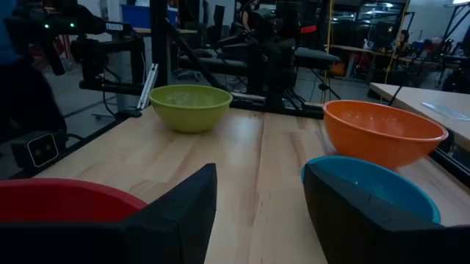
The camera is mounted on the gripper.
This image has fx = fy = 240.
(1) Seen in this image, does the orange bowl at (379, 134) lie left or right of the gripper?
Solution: Right.
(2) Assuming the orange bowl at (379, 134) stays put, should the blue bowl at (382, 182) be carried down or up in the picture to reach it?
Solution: Up.
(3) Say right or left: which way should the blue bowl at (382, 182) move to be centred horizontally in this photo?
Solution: Left.
